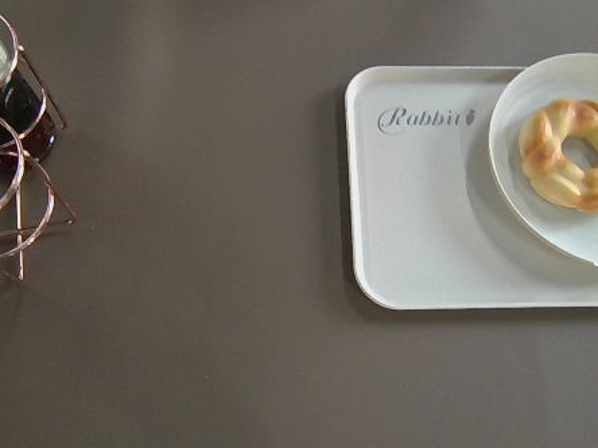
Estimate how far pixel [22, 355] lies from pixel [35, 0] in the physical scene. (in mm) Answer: 328
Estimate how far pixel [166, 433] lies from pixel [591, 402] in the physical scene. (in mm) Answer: 329
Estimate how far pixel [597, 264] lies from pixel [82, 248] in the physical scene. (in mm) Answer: 422
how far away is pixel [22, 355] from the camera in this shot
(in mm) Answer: 458
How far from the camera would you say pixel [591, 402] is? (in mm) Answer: 492
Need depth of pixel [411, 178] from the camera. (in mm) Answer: 550
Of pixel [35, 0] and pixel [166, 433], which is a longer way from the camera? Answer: pixel [35, 0]
